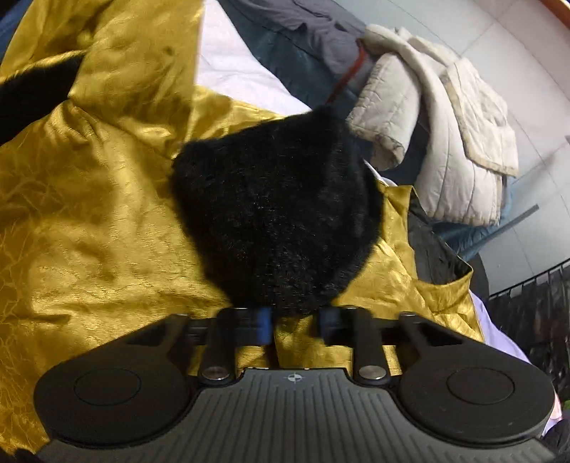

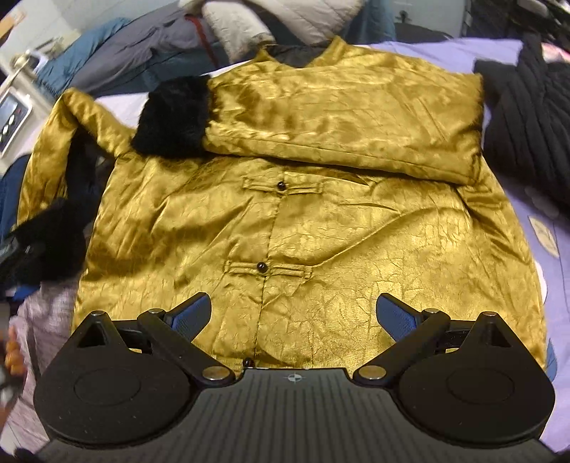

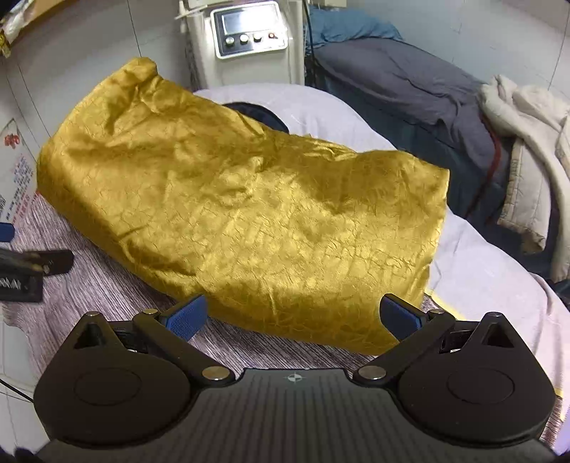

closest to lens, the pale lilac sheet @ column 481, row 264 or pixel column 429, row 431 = Pixel column 429, row 431
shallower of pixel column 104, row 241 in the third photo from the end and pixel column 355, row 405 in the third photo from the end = Pixel column 355, row 405 in the third photo from the end
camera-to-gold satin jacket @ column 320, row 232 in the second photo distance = 228 mm
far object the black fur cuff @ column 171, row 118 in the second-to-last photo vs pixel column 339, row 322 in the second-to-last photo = The black fur cuff @ column 171, row 118 in the second-to-last photo
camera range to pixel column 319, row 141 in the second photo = 257 mm
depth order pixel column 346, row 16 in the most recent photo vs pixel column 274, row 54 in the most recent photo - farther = Pixel column 346, row 16 in the most recent photo
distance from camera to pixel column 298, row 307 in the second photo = 202 mm
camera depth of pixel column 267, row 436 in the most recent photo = 39 mm
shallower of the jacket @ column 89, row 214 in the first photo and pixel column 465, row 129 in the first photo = The jacket @ column 89, row 214 in the first photo
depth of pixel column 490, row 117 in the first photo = 462 mm
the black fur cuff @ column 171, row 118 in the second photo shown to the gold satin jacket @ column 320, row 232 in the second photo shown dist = 215 mm
